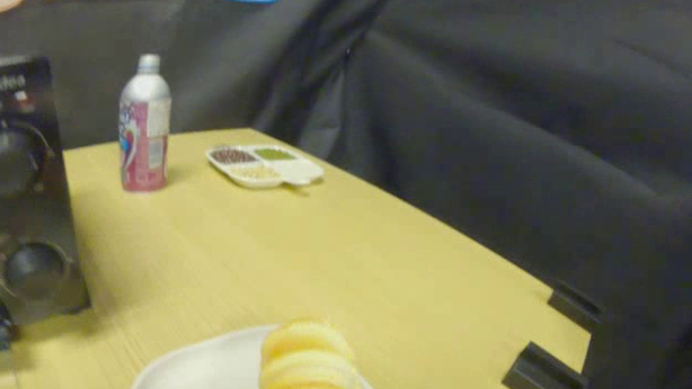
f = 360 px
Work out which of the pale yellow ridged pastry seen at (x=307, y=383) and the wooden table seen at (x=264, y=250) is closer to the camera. The pale yellow ridged pastry.
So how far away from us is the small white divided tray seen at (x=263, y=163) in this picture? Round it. 0.53 metres.
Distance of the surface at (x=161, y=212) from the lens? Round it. 0.36 metres.
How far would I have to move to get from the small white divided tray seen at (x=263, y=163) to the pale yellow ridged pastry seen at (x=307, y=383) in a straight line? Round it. 0.44 metres.
